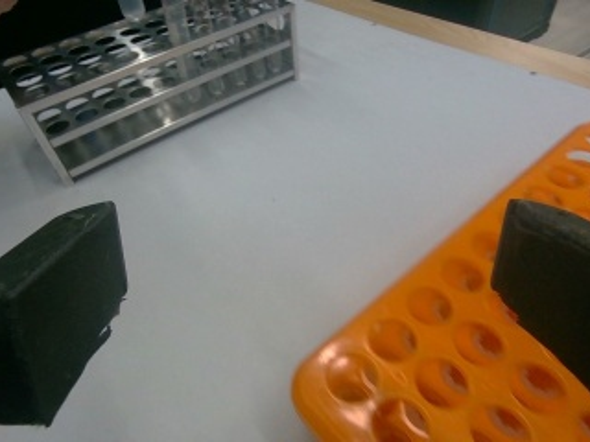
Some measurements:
- Estimate how far from the lens the metal rack at (x=157, y=83) is.
- 0.334 metres.
- From the camera, how far is point (x=229, y=100)?
- 0.371 metres.
- What's the straight distance from the metal rack at (x=157, y=83) over to point (x=424, y=21)?
- 0.388 metres.
- I want to know how far point (x=437, y=67) is from point (x=220, y=89).
- 0.218 metres.
- Judge whether point (x=220, y=89) lies more than 0.7 metres away from the camera. (yes/no)
- No.
- Tell me: point (x=299, y=402) or point (x=437, y=67), which is nearer the camera?
- Point (x=299, y=402).
